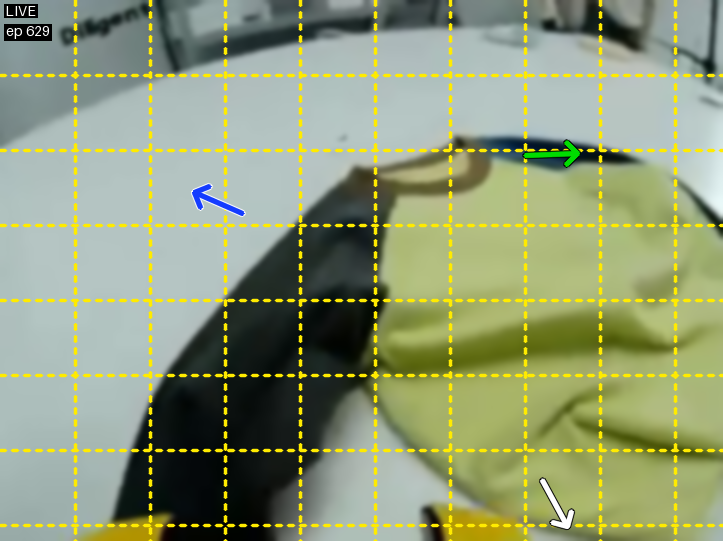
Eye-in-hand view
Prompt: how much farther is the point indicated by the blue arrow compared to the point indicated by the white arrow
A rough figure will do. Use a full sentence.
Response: The difference in camera distance, the point indicated by the blue arrow minus the point indicated by the white arrow, is 155 mm.

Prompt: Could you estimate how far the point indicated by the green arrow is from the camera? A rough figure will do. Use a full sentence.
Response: The point indicated by the green arrow has a depth from the camera of 291 mm.

